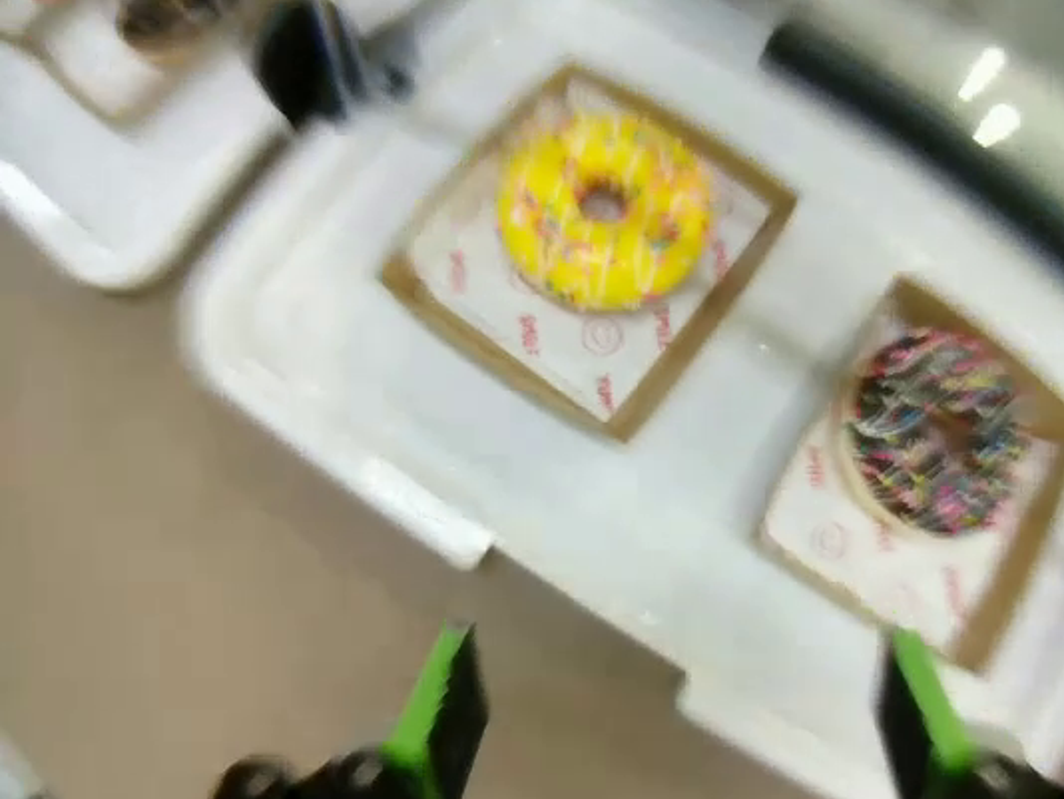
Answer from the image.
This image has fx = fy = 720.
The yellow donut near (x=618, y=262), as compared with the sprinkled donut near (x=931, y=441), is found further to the left in the image.
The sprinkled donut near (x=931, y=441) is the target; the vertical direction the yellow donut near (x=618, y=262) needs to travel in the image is down.
